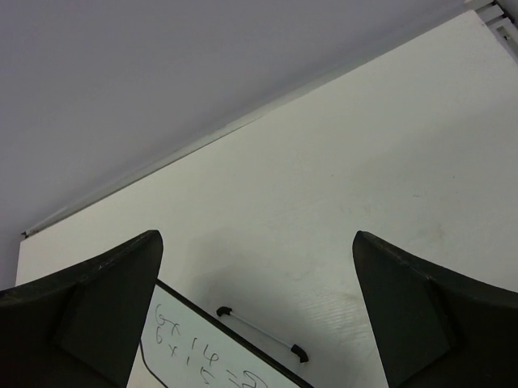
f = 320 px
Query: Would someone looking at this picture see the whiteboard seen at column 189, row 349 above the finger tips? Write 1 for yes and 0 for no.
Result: 0
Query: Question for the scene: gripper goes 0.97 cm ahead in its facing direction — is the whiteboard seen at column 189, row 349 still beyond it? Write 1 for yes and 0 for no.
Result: 1
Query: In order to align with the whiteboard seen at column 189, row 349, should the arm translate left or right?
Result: left
